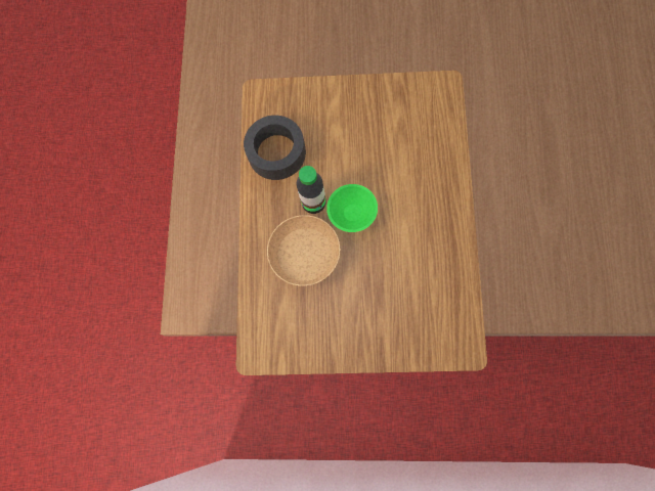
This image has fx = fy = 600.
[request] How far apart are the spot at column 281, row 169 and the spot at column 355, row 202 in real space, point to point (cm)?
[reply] 15 cm
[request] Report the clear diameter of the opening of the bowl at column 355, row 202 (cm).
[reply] 8 cm
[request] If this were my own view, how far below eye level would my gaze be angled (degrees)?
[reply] 74 deg
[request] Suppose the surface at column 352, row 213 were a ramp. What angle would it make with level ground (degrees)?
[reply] 0 deg
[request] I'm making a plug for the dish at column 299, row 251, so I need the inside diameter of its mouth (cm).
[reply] 13 cm
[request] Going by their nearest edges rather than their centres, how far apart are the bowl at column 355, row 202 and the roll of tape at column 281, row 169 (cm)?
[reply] 9 cm
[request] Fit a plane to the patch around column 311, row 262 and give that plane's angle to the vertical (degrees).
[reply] 90 deg
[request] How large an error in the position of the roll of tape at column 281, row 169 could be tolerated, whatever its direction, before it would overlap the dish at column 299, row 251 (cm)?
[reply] 9 cm
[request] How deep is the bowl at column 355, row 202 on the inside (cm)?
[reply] 3 cm
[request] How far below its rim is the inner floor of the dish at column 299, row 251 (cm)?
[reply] 3 cm
